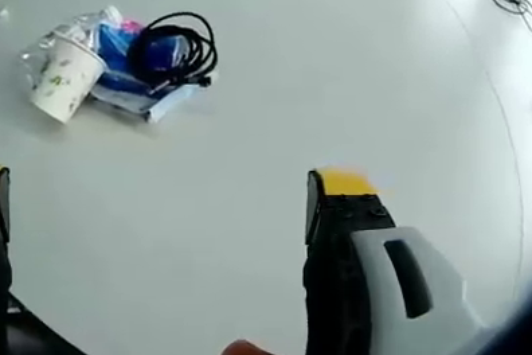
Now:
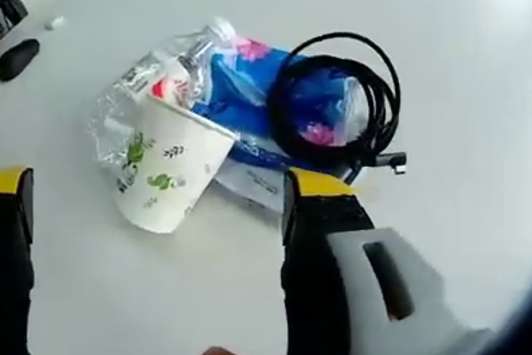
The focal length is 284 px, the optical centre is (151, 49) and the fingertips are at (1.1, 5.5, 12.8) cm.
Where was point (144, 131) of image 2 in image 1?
[51, 54]
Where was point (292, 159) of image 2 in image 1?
[140, 82]
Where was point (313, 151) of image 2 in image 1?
[151, 75]
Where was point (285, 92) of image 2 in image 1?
[142, 44]
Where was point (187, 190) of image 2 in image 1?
[71, 88]
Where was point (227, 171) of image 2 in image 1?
[102, 92]
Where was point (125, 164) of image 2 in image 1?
[37, 75]
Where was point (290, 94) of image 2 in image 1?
[145, 46]
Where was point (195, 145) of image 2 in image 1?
[77, 60]
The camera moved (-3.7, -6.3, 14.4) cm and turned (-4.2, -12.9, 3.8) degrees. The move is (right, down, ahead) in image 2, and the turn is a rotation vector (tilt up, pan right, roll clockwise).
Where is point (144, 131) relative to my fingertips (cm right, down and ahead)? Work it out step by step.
In image 1: (51, 54)
Lens distortion: small
Corrected for the turn = (51, 54) rotated by (4.2, 12.9, -3.8) degrees = (118, 38)
Shift in y = 38 − 131 = -93 px
Pixels from centre = 38 − 49 = -11 px
Depth = (focal length × move down − pixels from centre × move ahead) ÷ shift = (284 × (-6.3) − (-11) × 14.4) ÷ (-93) = (-1789.2 − (-158.4)) ÷ (-93) = -1630.8 ÷ (-93) = 17.5 cm
Right of the camera ≈ -0.4 cm
Down from the camera ≈ 5.2 cm
Offset = (right, down, depth) − fingertips = (-0.4, 5.2, 17.5) − (1.1, 5.5, 12.8) = (-1.5, -0.3, 4.7) cm
If I closed now, would that point be between the fingertips? no
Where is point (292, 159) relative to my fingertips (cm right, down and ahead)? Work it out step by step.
In image 1: (140, 82)
Lens distortion: too large to triangulate
Estimated depth ≈ 16.9 cm
Right of the camera ≈ 9.8 cm
Down from the camera ≈ 7.7 cm
Offset = (right, down, depth) − fingertips = (9.8, 7.7, 16.9) − (1.1, 5.5, 12.8) = (8.7, 2.2, 4.1) cm
If I closed now, would that point be between the fingertips? no
